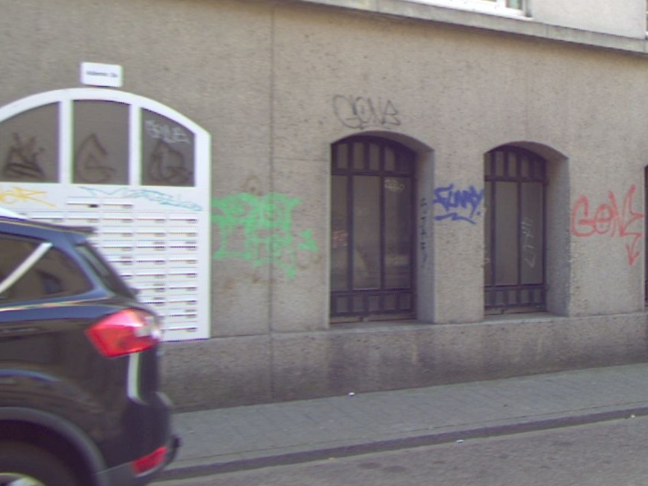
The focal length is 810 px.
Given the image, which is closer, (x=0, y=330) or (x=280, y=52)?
(x=0, y=330)

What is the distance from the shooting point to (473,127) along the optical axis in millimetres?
8065

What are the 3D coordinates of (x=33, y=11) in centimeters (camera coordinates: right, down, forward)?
(-221, -173, 649)

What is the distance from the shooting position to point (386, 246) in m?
9.25

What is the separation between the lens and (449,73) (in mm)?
7899

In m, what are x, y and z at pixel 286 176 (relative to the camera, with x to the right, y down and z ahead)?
(-0.32, -0.57, 7.31)

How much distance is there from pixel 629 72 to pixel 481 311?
318 cm

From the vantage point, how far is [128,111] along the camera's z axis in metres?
6.77

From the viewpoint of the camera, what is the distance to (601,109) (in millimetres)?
8751

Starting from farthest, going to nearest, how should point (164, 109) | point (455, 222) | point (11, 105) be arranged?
point (455, 222)
point (164, 109)
point (11, 105)

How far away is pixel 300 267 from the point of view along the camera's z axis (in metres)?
7.39

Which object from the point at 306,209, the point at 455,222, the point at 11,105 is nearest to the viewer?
the point at 11,105

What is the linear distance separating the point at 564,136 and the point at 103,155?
4739mm

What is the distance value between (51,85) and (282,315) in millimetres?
2610

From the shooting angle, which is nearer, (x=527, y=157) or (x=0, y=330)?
(x=0, y=330)

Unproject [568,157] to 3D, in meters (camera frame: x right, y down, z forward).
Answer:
(2.67, -0.89, 8.52)

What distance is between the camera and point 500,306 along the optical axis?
9.47 m

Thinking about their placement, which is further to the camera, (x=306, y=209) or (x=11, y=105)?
(x=306, y=209)

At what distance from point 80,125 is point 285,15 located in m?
2.02

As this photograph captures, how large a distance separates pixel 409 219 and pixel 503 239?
2126 millimetres

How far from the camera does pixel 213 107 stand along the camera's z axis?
23.1ft

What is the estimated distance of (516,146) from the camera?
8715 millimetres

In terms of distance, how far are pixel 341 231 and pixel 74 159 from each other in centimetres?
254
